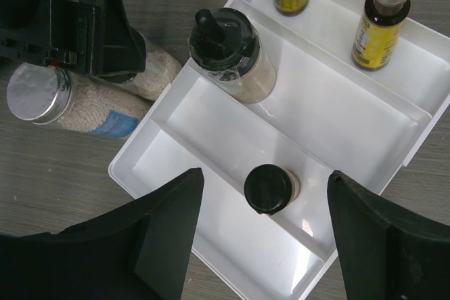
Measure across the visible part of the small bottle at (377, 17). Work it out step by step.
Actual size ≈ 3.3 cm
Endpoints: (363, 14), (401, 24)
Apparent size = √((401 - 363)² + (24 - 14)²) = 39 px
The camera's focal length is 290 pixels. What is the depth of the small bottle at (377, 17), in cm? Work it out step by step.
Distance = focal length × actual size / apparent size = 290 × 3.3 / 39 = 24.5 cm
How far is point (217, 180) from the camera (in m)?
0.364
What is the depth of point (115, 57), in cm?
25.7
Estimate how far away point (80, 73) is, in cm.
22.1
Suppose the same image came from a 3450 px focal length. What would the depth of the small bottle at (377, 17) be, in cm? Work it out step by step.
Distance = focal length × actual size / apparent size = 3450 × 3.3 / 39 = 291.9 cm
